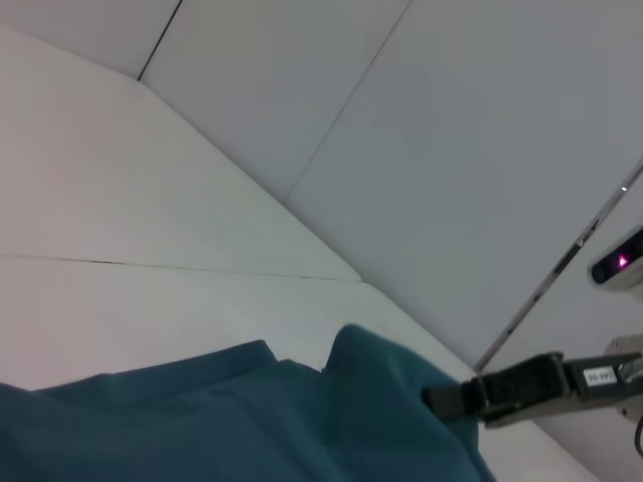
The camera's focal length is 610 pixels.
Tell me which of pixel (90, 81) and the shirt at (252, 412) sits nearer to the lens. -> The shirt at (252, 412).
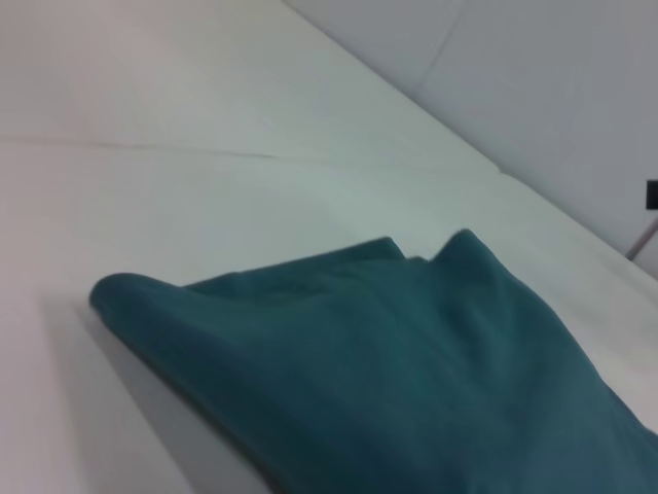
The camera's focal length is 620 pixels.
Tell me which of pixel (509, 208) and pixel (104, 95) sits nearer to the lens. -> Pixel (104, 95).
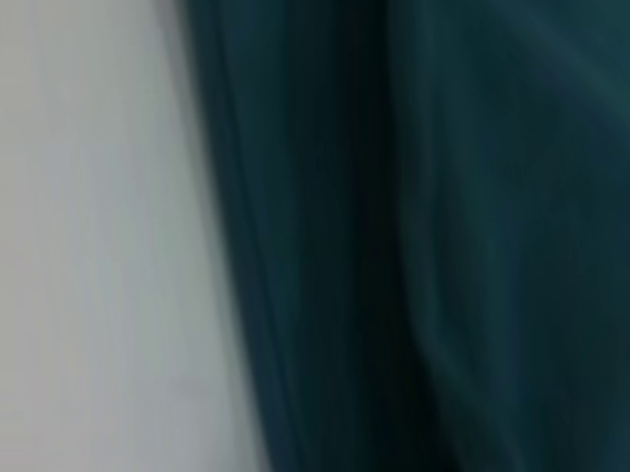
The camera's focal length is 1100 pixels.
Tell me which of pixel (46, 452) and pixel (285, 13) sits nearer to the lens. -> Pixel (46, 452).
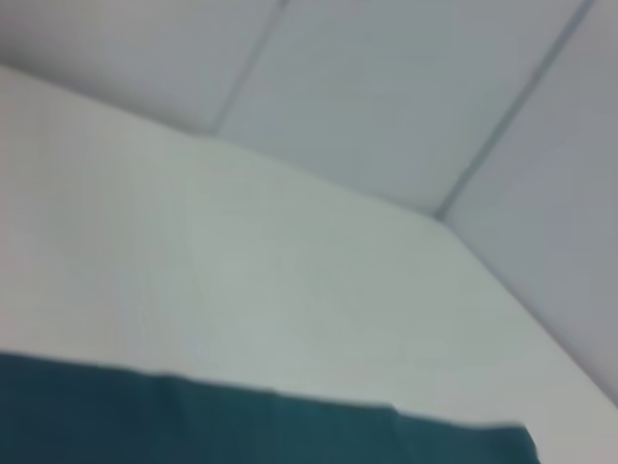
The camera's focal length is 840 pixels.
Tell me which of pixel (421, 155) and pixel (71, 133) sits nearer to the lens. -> Pixel (71, 133).
